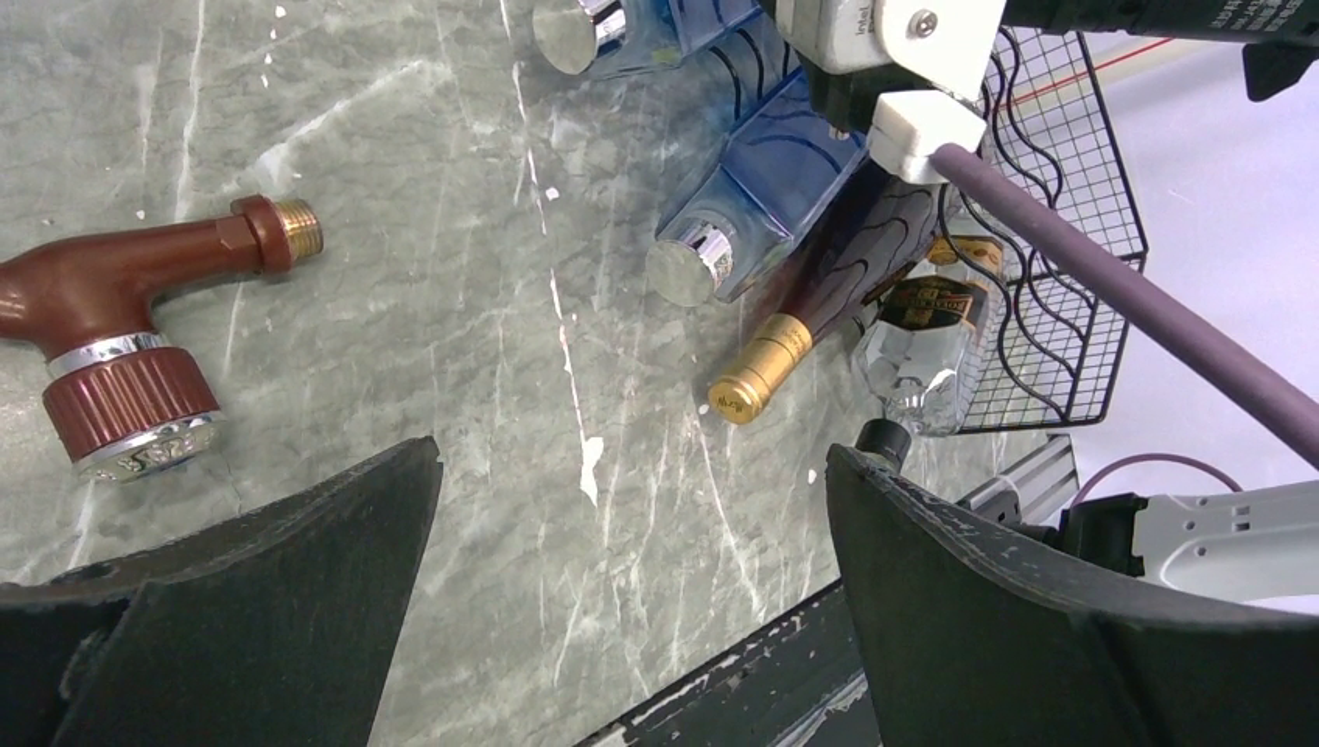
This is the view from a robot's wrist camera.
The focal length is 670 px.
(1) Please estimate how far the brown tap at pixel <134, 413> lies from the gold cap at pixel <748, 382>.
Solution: Around 24.7 cm.
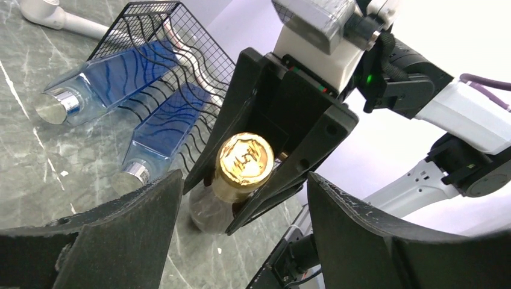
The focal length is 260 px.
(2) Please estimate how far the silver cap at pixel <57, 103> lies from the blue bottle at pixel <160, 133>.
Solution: Around 11.2 cm.
